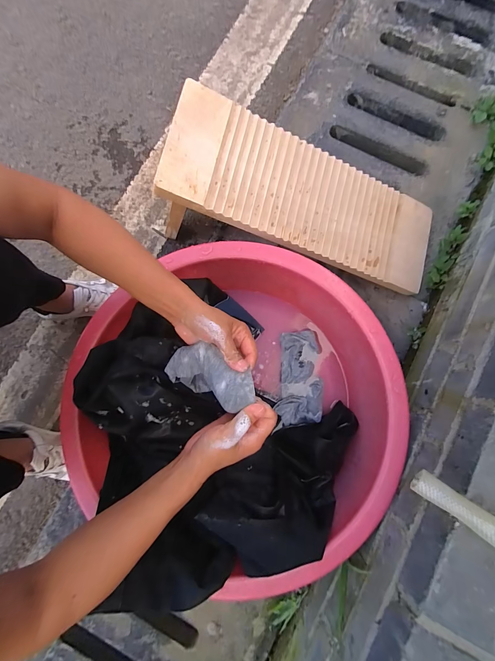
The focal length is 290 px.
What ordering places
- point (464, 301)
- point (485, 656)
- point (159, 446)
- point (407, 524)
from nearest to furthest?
point (485, 656) < point (407, 524) < point (159, 446) < point (464, 301)

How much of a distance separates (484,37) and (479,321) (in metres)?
0.821

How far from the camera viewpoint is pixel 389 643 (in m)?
0.319

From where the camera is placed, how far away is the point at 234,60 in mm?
718

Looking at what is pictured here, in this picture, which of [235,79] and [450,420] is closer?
[450,420]

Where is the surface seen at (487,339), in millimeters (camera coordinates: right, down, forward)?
(337, 12, 401)

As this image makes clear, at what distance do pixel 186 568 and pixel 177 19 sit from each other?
1206 millimetres

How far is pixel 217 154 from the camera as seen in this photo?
0.475 m

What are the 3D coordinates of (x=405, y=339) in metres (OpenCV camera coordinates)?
(0.336, 0.019, 0.609)

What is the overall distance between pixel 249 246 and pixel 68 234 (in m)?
0.265

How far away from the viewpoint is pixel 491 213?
1.822ft

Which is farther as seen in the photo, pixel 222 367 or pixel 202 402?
pixel 202 402

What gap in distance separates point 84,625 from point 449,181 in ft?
3.924

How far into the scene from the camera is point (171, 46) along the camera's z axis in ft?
2.399

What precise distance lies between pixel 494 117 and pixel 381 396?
753 mm

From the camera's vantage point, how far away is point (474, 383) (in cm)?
39.1

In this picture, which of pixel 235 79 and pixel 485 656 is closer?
pixel 485 656

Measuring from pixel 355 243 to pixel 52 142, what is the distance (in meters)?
0.749

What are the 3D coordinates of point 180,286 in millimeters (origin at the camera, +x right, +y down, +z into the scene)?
(-86, -56, 371)

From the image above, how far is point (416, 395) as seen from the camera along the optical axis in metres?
0.505

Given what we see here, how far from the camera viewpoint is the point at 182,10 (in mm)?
757

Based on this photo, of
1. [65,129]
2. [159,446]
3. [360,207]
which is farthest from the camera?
[65,129]

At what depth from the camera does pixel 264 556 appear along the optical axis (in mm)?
385
